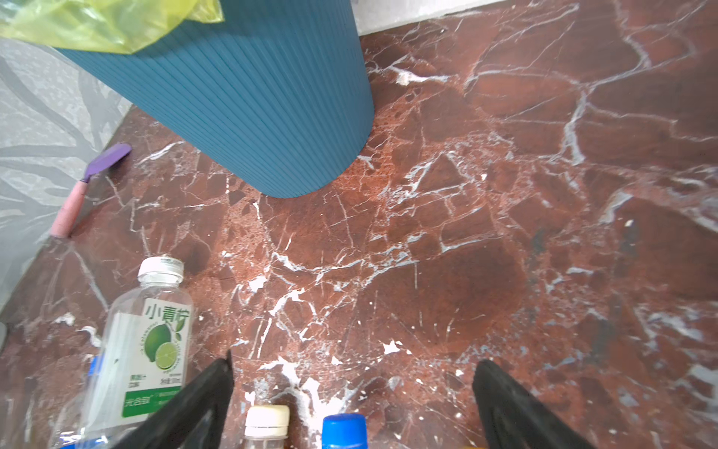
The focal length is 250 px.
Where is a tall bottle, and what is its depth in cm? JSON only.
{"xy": [138, 379], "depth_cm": 22.4}
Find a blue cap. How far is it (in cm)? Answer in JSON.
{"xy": [342, 427], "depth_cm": 16.0}
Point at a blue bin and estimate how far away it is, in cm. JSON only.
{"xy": [255, 85], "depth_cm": 17.9}
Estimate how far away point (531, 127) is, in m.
0.24
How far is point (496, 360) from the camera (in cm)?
18.0
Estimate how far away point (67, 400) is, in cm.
31.4
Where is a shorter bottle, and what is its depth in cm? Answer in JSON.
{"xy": [267, 418], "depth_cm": 19.2}
